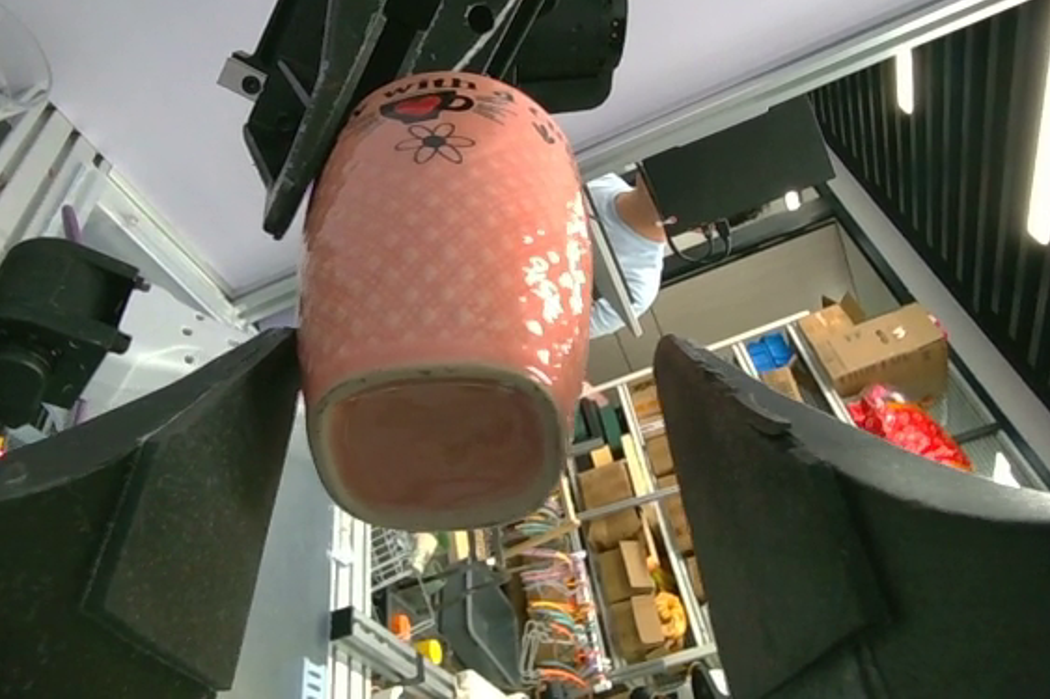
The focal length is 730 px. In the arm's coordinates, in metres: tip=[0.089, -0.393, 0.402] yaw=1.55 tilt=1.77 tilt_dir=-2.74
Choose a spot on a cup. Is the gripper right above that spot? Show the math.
Cup: pixel (450, 260)
Where the gripper would land: (478, 352)
Error right in the picture ≈ -0.026 m
Error up in the picture ≈ -0.015 m, after correcting for the viewing angle (in raw pixels, the point is above the landing spot)
Picture right, in the arm's axes = (cos(yaw), sin(yaw)) = (cos(1.55), sin(1.55)) = (0.021, 1.000)
Picture up, in the arm's axes = (-sin(yaw), cos(yaw)) = (-1.000, 0.021)
Move = error right × picture right + error up × picture up = -0.026 × (0.021, 1.000) + (-0.015) × (-1.000, 0.021) = (0.014, -0.026) m
New position = tip + move = (0.089, -0.393) + (0.014, -0.026) = (0.103, -0.419) m
Length of the move = √(0.014² + (-0.026)²) = 0.030 m
Lined up (within 0.02 m)? 0.030 ≥ 0.02, so no
